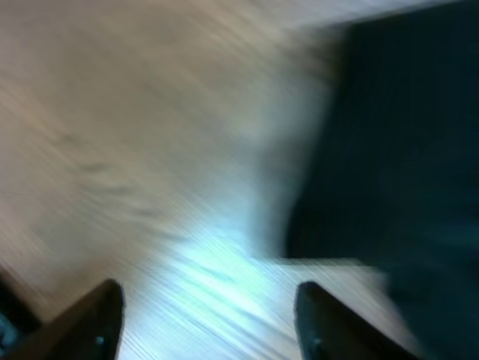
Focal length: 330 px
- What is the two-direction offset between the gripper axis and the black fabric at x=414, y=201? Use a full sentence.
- Aligning the claw with the black fabric at x=414, y=201 in the gripper's frame takes 4.8 inches right and 0.8 inches down.
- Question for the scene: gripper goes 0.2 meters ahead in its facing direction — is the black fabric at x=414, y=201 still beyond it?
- nope
